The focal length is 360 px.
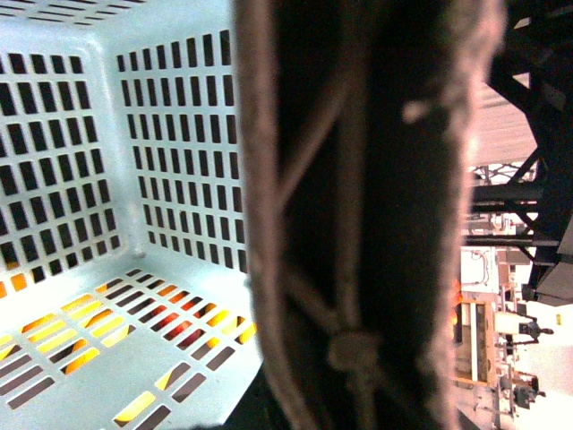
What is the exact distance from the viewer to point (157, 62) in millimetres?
263

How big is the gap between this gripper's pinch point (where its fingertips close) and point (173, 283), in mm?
244

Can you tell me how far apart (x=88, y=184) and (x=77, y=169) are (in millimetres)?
15

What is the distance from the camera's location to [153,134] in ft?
0.937

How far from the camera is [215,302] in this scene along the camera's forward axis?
0.987ft

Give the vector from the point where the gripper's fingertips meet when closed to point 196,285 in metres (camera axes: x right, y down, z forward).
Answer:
(-0.088, 0.037, 0.215)

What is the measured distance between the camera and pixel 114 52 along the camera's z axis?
0.271 m

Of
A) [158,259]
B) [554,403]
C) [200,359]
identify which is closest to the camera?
[554,403]

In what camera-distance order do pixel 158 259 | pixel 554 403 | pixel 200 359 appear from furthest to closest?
pixel 158 259 > pixel 200 359 > pixel 554 403

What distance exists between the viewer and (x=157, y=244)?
0.325 meters

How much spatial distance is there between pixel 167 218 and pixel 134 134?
0.074m

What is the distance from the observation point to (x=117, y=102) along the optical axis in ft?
0.934

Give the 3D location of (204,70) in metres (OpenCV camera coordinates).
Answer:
(-0.055, -0.101, 0.241)

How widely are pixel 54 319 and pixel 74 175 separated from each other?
0.363 ft

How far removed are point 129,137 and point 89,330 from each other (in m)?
0.154

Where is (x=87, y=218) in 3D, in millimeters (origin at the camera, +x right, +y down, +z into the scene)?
(-165, -1, 295)

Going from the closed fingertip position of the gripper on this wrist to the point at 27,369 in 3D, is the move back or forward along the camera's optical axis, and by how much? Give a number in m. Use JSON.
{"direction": "forward", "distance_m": 0.136}

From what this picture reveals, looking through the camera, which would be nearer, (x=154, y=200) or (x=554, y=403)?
(x=554, y=403)

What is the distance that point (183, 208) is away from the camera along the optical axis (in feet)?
0.977

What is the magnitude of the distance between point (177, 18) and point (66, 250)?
195 millimetres

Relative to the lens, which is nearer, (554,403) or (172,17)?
(554,403)

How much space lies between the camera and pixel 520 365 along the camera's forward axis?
7.8 cm

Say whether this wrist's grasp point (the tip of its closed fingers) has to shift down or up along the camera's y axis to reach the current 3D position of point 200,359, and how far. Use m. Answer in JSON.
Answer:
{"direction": "down", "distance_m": 0.072}

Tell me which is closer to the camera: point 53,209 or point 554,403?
point 554,403

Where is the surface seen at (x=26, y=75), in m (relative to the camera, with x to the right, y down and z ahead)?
(-0.179, -0.099, 0.243)

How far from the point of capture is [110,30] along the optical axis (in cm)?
25.4

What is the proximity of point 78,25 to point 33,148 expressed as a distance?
0.300 ft
